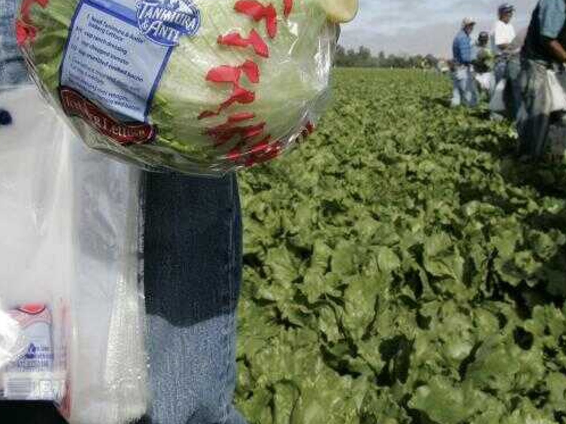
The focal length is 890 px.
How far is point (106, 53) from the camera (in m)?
0.55
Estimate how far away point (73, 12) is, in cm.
56.4
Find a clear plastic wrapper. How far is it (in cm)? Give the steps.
Position in the image: (184, 27)
Endpoints: (18, 21), (336, 32)
Apparent size = √((336 - 18)² + (32 - 21)²) = 318 px
True size ≈ 20.2 cm
Distance from the camera = focal length × true size / apparent size = 890 × 20.2 / 318 = 56.5 cm
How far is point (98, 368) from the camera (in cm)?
65.4
